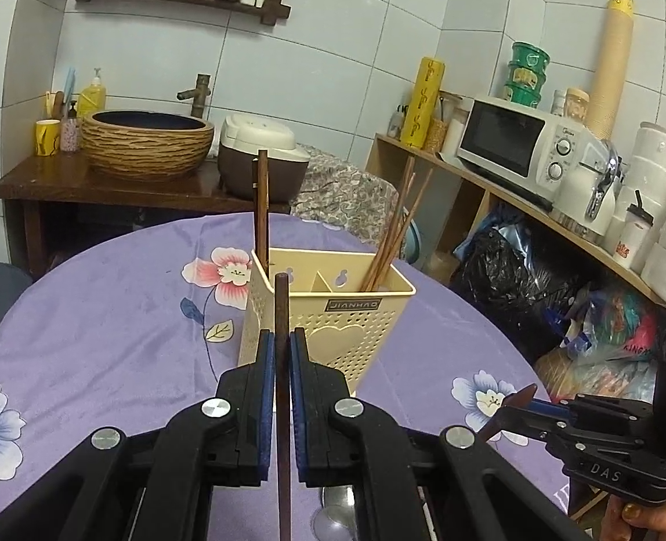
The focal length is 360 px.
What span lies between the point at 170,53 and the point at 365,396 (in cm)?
118.0

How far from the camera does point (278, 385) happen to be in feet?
0.394

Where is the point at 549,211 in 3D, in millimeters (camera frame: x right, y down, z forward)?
(608, -149, 852)

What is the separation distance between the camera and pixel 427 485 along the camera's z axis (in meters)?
0.069

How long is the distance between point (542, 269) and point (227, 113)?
3.722ft

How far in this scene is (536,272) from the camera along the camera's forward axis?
33.11 inches

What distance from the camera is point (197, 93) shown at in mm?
977

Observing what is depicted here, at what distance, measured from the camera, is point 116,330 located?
1.165 ft

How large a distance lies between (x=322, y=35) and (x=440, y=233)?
88.6 cm

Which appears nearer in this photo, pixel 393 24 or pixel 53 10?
pixel 53 10

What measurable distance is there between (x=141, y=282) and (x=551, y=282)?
0.920 meters

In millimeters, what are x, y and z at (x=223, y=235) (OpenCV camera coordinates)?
(-197, -62, 618)

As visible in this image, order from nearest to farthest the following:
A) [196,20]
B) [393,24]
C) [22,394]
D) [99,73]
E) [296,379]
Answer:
[296,379], [22,394], [99,73], [196,20], [393,24]

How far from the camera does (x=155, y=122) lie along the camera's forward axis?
0.968 metres

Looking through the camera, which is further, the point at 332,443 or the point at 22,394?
the point at 22,394

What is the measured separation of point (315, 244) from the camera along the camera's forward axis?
0.693 metres

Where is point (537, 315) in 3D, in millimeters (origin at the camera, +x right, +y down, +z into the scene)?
(528, 121, 802)

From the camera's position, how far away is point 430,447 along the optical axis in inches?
2.91

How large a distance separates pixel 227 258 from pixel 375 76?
1.114m

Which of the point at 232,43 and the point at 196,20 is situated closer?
the point at 196,20

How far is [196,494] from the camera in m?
0.054

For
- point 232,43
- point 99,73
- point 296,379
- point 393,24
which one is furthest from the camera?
point 393,24

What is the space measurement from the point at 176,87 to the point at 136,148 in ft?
1.528
